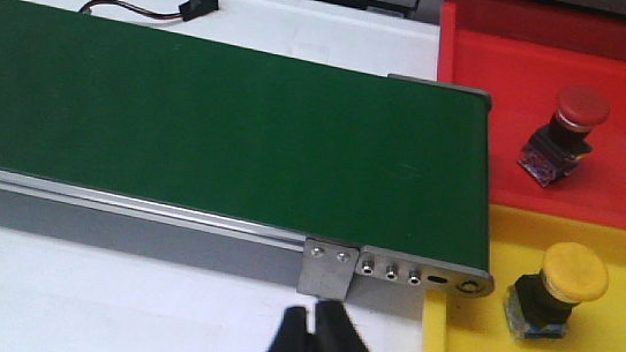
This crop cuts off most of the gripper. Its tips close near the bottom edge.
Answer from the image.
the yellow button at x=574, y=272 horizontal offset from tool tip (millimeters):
right by 148
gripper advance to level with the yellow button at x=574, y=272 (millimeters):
196
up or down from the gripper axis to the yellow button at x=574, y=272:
down
